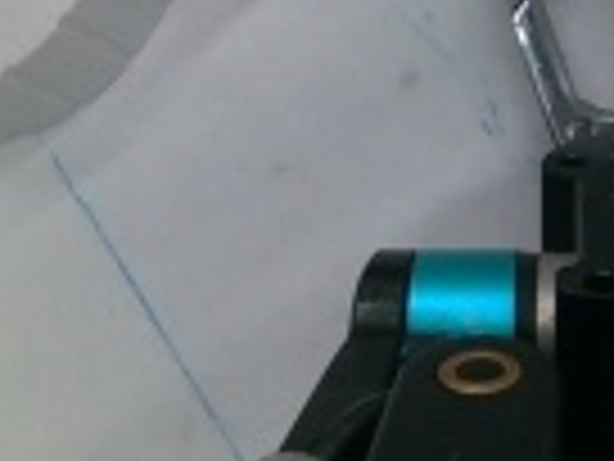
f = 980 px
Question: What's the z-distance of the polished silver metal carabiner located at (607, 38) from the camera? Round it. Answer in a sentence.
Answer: Seen from the camera, the polished silver metal carabiner located at (607, 38) lies at a depth of 5in.

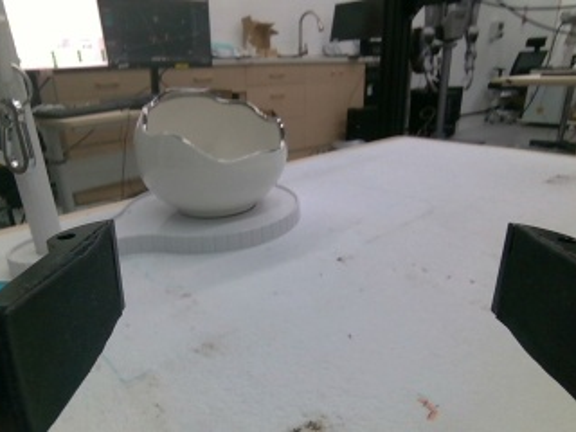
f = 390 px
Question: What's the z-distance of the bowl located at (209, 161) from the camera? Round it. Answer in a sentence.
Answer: Seen from the camera, the bowl located at (209, 161) lies at a depth of 12in.

